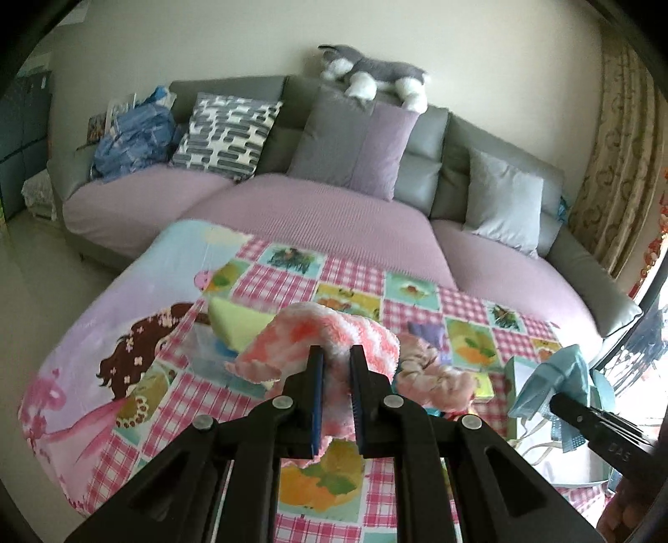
camera to pixel column 380, row 119 distance pls
Answer in a sentence.
The distance between the lens and pixel column 380, row 119 is 77.9 centimeters.

How do the yellow-green cloth at column 238, row 326 and pixel column 472, row 126 compare, which is closer to the camera? Answer in a sentence.
Of the yellow-green cloth at column 238, row 326 and pixel column 472, row 126, the camera is closer to the yellow-green cloth at column 238, row 326.

Length of the straight line joining the fluffy pink-and-white cloth at column 334, row 330 and the yellow-green cloth at column 238, row 326? Answer in a sentence.
The distance from the fluffy pink-and-white cloth at column 334, row 330 to the yellow-green cloth at column 238, row 326 is 14.8 centimeters.

From this vantage point, how far off is the fluffy pink-and-white cloth at column 334, row 330? Answer in a sentence.
The photo places the fluffy pink-and-white cloth at column 334, row 330 at a depth of 11.4 centimeters.

